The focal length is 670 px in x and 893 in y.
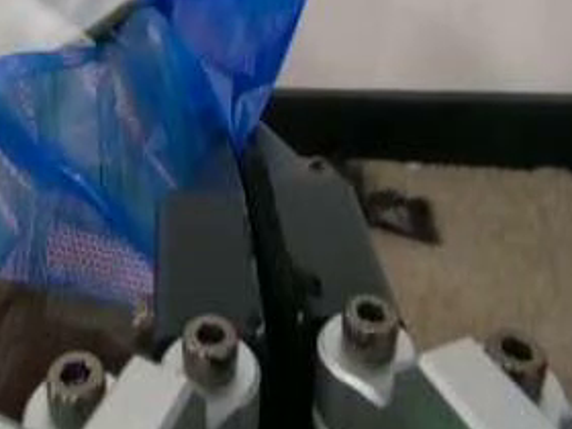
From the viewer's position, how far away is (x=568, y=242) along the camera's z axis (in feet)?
1.652

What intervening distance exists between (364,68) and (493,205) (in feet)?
0.419

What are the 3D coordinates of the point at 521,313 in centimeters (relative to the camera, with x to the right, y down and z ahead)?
(15.0, 4.7, 46.7)

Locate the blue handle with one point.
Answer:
(201, 11)

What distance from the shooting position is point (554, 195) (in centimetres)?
53.6

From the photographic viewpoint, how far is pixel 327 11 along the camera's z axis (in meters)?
0.551

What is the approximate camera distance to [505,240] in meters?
0.514

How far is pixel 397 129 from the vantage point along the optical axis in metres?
0.577

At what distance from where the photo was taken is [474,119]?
1.821 ft

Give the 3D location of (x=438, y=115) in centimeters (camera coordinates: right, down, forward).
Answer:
(12.0, -6.1, 56.3)

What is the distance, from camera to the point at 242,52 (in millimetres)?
121

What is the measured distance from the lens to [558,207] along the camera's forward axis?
1.729ft
